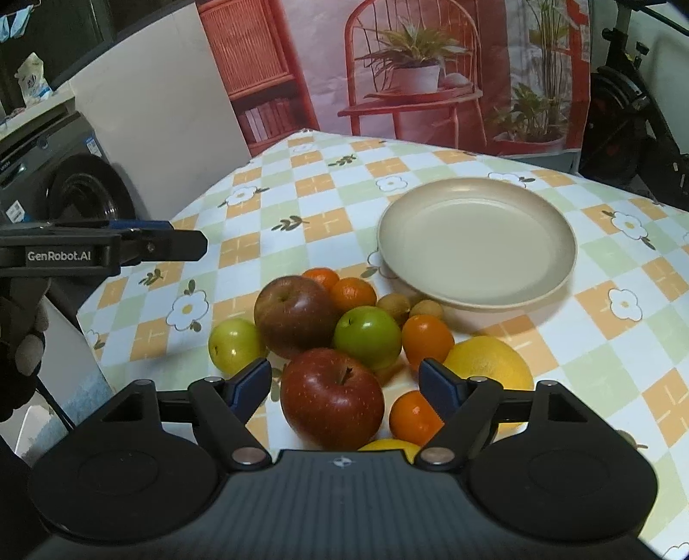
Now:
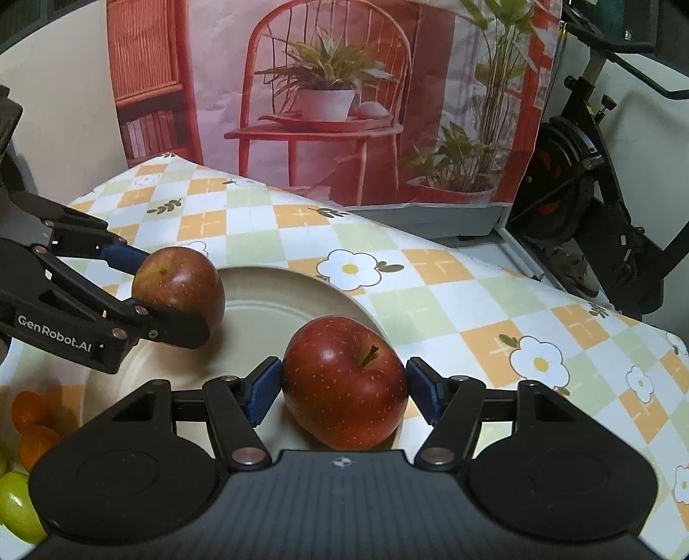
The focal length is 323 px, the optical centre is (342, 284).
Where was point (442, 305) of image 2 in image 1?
[565, 197]
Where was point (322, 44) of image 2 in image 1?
[405, 29]
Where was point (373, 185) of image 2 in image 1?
[466, 144]
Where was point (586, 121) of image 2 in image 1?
[628, 67]
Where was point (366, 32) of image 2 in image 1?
[438, 16]
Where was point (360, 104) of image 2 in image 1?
[446, 76]
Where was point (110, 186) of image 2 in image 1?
[267, 157]
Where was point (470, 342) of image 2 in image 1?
[587, 214]
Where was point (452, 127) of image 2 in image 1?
[521, 87]
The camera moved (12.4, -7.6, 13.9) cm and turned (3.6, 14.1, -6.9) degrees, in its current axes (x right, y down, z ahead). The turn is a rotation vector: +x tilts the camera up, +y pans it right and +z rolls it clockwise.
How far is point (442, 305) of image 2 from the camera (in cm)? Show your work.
Match in image 1: (565, 197)
Lens distortion: too large to triangulate
Estimated depth ≈ 25.5 cm
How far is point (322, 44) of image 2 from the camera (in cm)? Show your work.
Match in image 1: (405, 29)
Lens distortion: too large to triangulate
Estimated depth ≈ 58.8 cm
